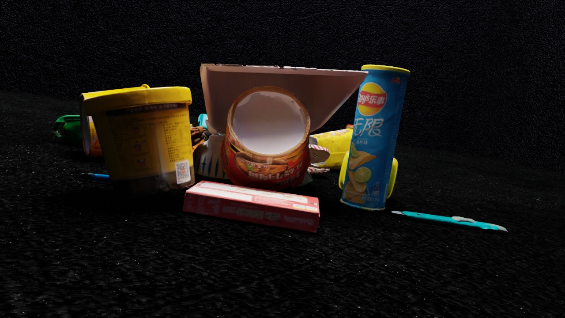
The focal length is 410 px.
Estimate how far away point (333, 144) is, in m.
0.934
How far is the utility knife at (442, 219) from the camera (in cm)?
58.3
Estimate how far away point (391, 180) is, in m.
0.660
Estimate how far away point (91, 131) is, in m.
0.656
